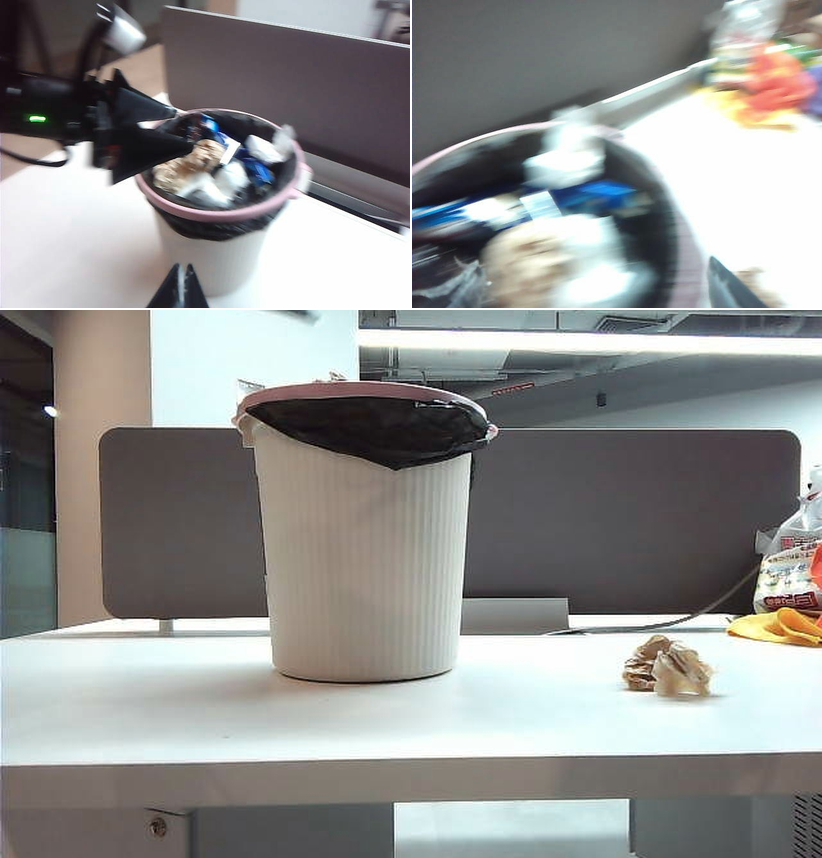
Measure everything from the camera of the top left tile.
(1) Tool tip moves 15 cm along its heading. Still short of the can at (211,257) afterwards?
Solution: yes
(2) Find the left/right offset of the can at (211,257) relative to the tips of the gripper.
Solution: 0.9 cm right
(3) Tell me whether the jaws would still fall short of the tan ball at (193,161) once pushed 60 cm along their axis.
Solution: no
